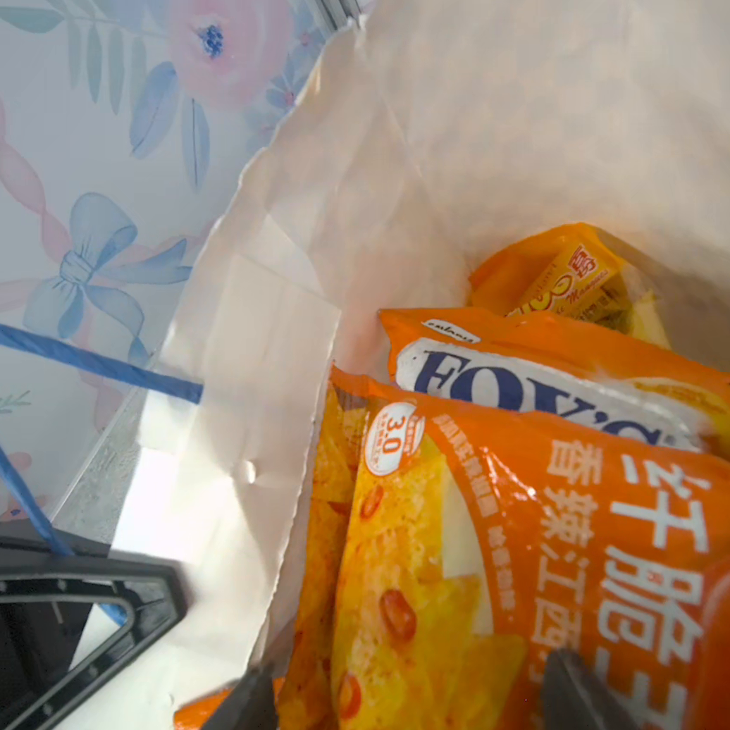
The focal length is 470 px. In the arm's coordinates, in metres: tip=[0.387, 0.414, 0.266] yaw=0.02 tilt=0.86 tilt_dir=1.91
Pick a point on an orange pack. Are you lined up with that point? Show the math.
Orange pack: pixel (536, 362)
Where the gripper would land, going straight down: (414, 690)
Offset right in the picture ~ 0.028 m
Offset up in the picture ~ 0.082 m
Picture right, in the arm's axes = (cos(yaw), sin(yaw)) = (cos(0.02), sin(0.02)) = (1.000, 0.020)
Picture up, in the arm's axes = (-sin(yaw), cos(yaw)) = (-0.020, 1.000)
Move = offset right * picture right + offset up * picture up = 0.028 * (1.000, 0.020) + 0.082 * (-0.020, 1.000) = (0.026, 0.083) m
New position = tip + move = (0.387, 0.414) + (0.026, 0.083) = (0.413, 0.497) m
Distance to move = sqrt(0.026**2 + 0.083**2) = 0.087 m
Lined up (within 0.02 m)? 0.087 >= 0.02, so no
